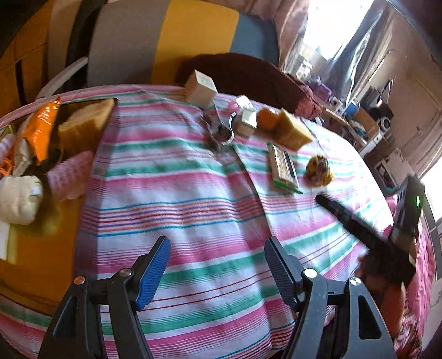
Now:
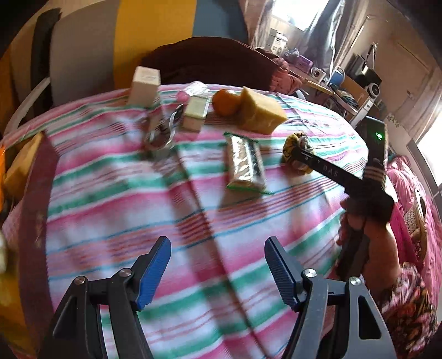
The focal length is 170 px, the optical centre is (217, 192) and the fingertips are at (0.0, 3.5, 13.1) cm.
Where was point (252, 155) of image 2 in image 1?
[288, 163]
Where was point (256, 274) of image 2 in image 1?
[292, 247]
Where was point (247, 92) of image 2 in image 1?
[285, 114]
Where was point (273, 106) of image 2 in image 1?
[303, 129]
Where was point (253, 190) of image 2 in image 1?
[289, 188]
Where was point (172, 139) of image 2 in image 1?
[232, 138]
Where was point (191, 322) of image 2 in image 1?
[244, 281]
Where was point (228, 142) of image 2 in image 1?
[270, 150]
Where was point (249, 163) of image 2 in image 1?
[287, 168]
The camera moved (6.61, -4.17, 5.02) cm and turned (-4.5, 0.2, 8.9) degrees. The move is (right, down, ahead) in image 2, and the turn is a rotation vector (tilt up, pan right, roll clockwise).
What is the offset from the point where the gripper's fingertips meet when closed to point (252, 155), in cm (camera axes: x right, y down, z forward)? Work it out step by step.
Match in image 1: (288, 163)
Lens distortion: too large to triangulate
Estimated depth ≈ 22.4 cm
Right of the camera ≈ 4.8 cm
Down from the camera ≈ -5.1 cm
From the fingertips = (right, down, depth) - fingertips = (4.8, -5.1, 22.4) - (0.0, 3.5, 13.1) = (4.8, -8.6, 9.3) cm
Between the fingers? no
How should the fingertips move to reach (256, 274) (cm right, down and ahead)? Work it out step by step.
Match in image 1: (292, 247)
Lens distortion: large, but it mostly cancels out here
With the camera's turn undone = (292, 247) rotated by (4.5, -0.2, -8.9) degrees = (296, 221)
Disparity in y = 221 - 274 = -53 px
Pixels from centre = 221 - 192 = 29 px
Depth = (focal length · move down - pixels from centre · move ahead) / disparity = (170 · (-4.17) - 29 · 5.02) / (-53) = (-708.9 - 145.58) / (-53) = -854.48 / (-53) = 16.1 cm
Right of the camera ≈ 4.1 cm
Down from the camera ≈ 8.7 cm
From the fingertips = (right, down, depth) - fingertips = (4.1, 8.7, 16.1) - (0.0, 3.5, 13.1) = (4.1, 5.2, 3.0) cm
Between the fingers? no
